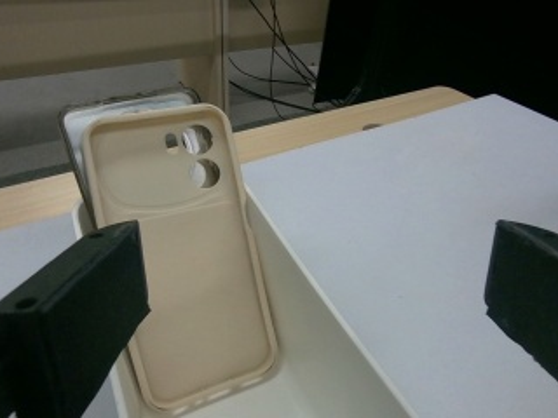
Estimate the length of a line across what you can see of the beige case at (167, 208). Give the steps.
Physical size: about 17.9 cm
Opposite edges: (141, 104), (215, 397)
Size in the image = sqrt((215 - 141)^2 + (397 - 104)^2) = 302 px
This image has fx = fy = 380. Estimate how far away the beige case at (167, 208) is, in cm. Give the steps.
Distance = focal length * physical size / size in the image = 380 * 17.9 / 302 = 22.5 cm
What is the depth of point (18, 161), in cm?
153.4
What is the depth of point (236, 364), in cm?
23.4
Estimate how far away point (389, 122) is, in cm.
56.6
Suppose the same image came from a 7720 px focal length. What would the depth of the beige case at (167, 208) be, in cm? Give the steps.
Distance = focal length * physical size / size in the image = 7720 * 17.9 / 302 = 457.6 cm
